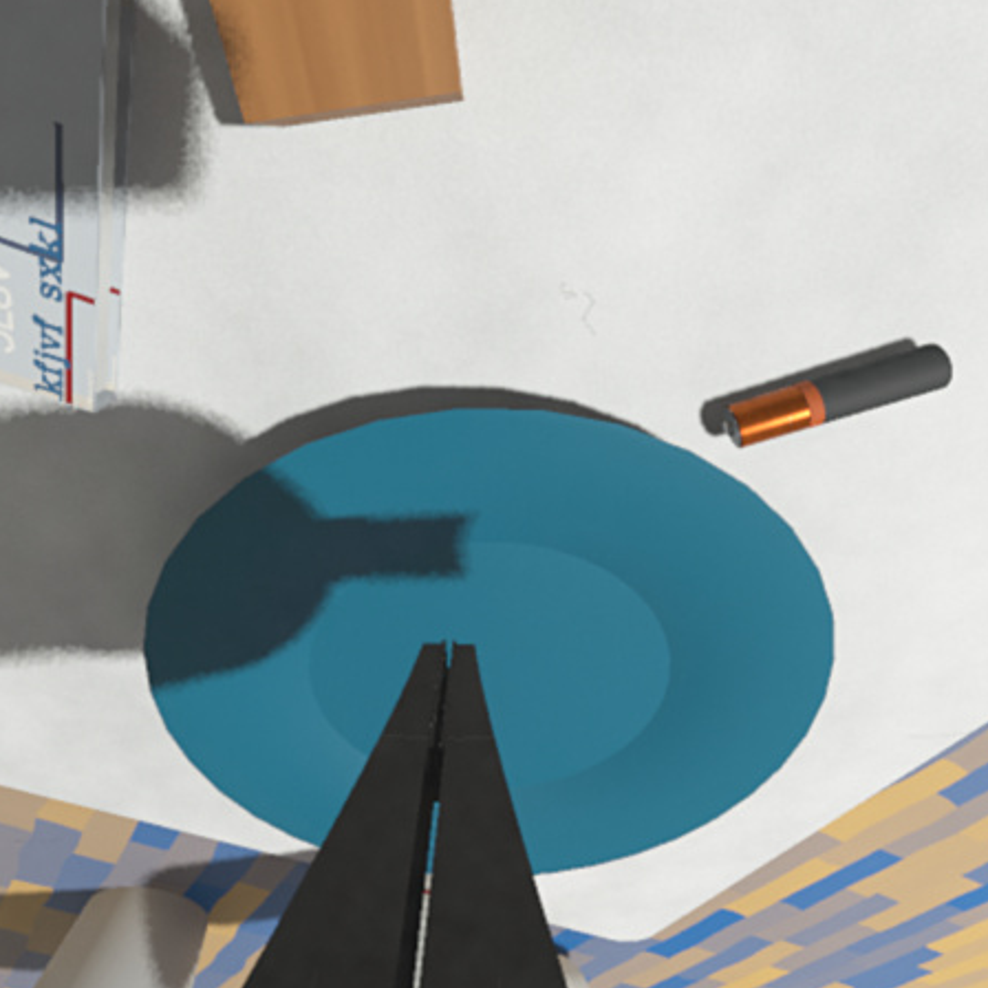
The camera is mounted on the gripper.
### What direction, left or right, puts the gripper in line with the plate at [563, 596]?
The plate at [563, 596]? right.

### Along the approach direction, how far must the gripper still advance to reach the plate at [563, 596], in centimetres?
Looks like 4.8 cm.

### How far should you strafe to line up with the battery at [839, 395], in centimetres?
8.0 cm right to line up with the battery at [839, 395].

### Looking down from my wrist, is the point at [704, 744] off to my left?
No

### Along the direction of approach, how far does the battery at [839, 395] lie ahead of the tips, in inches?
Around 1.8 in forward.

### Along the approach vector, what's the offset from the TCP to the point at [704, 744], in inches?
Looks like 1.6 in.

